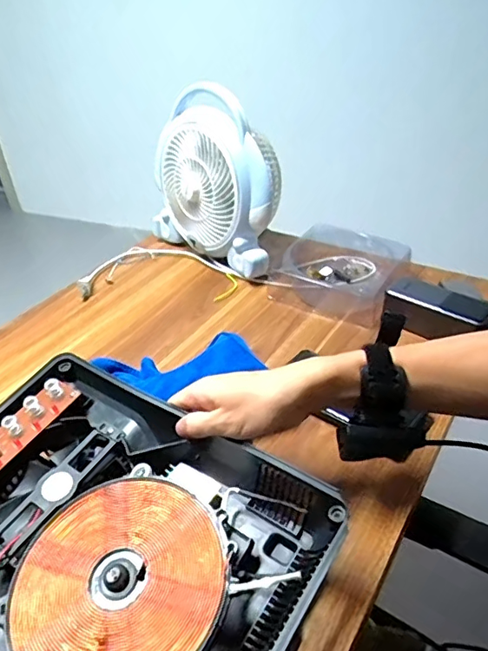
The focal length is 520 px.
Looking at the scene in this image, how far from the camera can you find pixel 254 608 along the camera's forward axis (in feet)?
1.231

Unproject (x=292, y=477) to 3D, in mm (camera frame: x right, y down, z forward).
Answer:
(38, 120, 407)

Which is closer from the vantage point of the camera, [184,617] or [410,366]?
[184,617]

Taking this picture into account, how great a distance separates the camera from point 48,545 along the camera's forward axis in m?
0.392

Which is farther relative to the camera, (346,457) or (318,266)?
(318,266)

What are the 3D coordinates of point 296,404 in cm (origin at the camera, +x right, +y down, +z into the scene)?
(4.4, 6.5, 42.8)

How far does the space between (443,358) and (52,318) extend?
56.3 cm

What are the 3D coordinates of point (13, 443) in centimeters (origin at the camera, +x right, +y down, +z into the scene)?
(-20.9, 10.7, 46.9)

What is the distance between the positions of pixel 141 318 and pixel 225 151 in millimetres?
278

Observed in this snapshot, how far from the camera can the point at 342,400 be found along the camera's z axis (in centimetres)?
42.9

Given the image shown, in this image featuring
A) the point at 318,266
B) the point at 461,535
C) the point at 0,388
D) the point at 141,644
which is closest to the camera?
the point at 141,644

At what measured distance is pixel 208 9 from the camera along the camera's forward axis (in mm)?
1445

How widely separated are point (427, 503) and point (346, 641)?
22.7 centimetres

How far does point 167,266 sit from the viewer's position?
2.895ft

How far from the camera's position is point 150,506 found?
0.404 metres

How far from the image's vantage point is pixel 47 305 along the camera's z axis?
31.28 inches

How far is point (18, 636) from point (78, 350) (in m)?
0.402

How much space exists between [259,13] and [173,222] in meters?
0.683

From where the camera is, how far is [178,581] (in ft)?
1.180

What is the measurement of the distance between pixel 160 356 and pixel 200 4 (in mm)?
1232

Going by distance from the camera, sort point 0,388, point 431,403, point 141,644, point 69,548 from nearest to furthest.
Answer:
point 141,644 < point 69,548 < point 431,403 < point 0,388

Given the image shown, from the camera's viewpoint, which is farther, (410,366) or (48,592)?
(410,366)

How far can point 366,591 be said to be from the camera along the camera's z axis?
0.417 m
